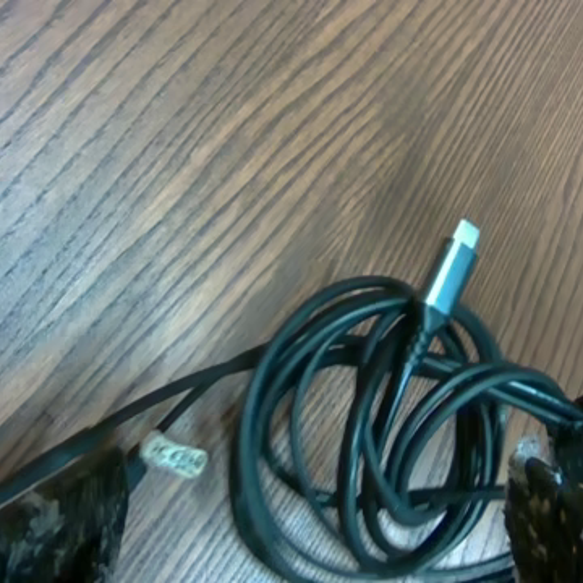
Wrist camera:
sideways move to the small white tag near <185, 460>	Left: 5 centimeters
approach-axis distance from the fingertips to the small white tag near <185, 460>	7 centimeters
